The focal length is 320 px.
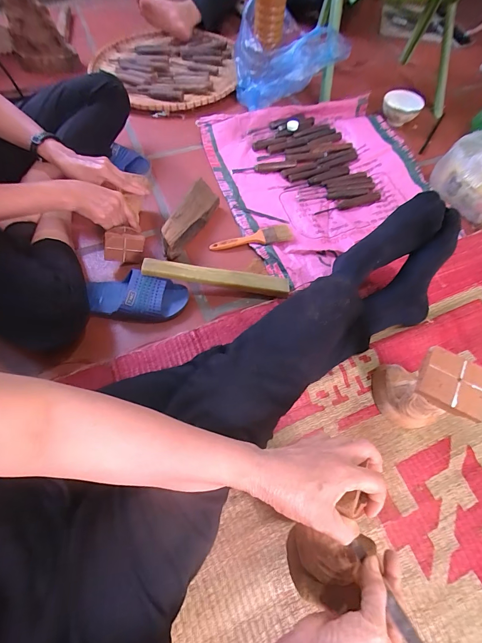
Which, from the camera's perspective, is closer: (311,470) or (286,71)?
(311,470)

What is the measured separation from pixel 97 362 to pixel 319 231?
529mm

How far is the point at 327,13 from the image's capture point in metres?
0.91

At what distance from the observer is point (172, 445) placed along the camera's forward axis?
0.968ft

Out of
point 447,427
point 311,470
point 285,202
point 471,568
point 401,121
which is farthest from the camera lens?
point 401,121

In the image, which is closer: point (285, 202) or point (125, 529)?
point (125, 529)

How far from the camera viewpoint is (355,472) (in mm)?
314

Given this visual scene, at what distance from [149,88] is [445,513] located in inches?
46.71

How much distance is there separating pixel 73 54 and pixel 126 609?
1.19 meters

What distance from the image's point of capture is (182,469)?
292 millimetres

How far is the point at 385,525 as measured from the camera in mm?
468

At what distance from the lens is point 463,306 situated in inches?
24.53

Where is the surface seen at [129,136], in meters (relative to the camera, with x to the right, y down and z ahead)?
(-0.310, -0.512, 0.898)

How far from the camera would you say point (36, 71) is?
2.817ft

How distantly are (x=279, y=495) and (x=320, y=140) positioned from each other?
0.87 m

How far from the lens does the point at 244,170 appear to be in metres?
0.81

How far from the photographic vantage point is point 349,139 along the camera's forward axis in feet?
2.79

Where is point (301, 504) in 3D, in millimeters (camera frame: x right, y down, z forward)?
(55, 165, 292)

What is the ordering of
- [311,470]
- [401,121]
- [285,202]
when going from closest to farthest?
[311,470], [285,202], [401,121]

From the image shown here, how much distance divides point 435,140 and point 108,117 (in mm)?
835

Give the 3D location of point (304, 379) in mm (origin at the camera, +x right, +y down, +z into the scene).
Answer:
(82, 74, 418)

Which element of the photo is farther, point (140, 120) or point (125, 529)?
point (140, 120)

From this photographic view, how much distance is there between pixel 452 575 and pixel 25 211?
855 mm
